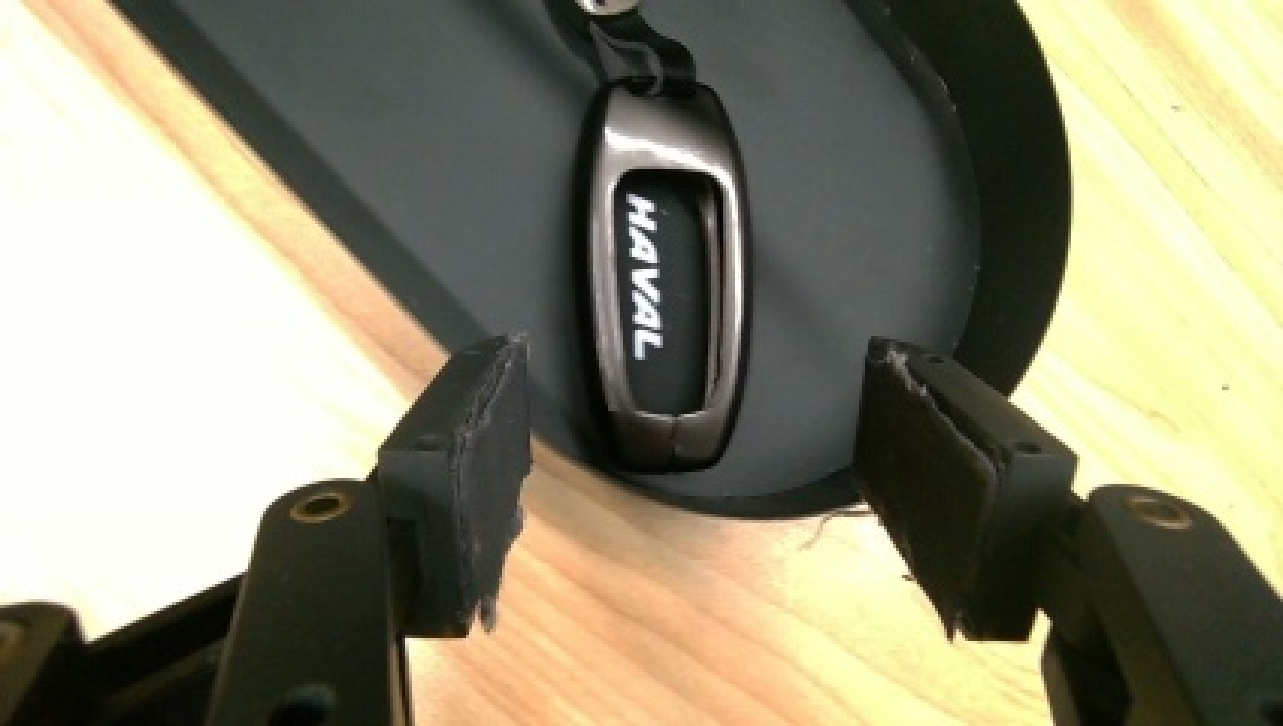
Looking at the picture, what's the actual width of the haval key fob at pixel (667, 170) (cm)? Just the number.
3.4
Quick question, how long is the haval key fob at pixel (667, 170) (cm)? Just the number.
8.5
What's the distance to the haval key fob at pixel (667, 170) from the camera position (cm)? Just the number.
14.5
